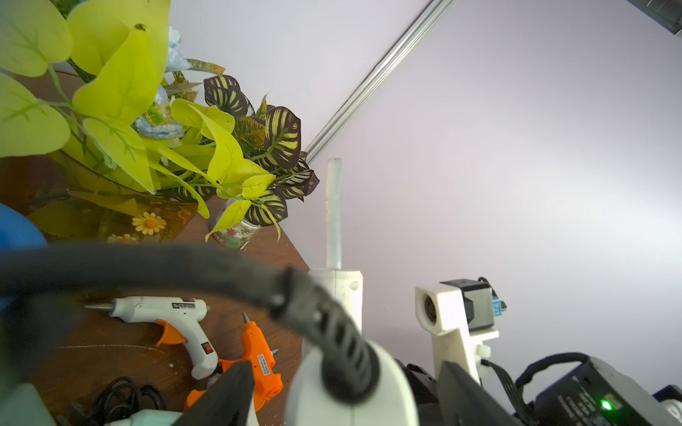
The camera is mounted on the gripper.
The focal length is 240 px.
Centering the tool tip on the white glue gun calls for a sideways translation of 20.9 centimetres to the left.
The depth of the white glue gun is 30.1 centimetres.
